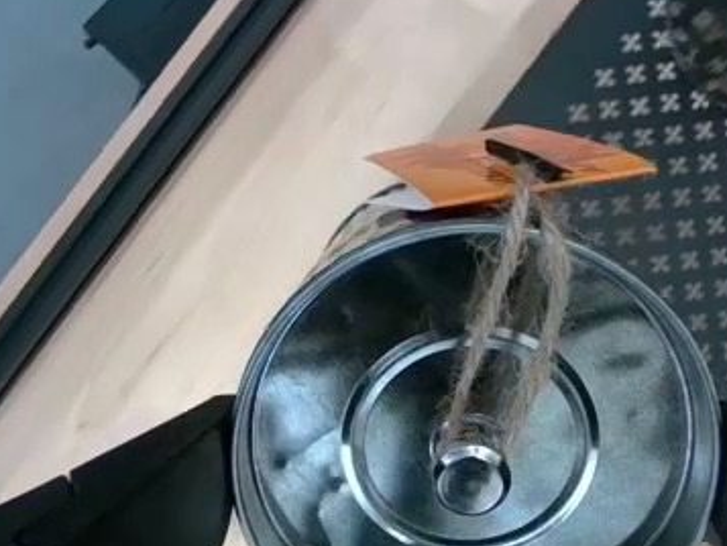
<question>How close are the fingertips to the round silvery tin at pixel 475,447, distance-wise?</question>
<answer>0.6 in</answer>
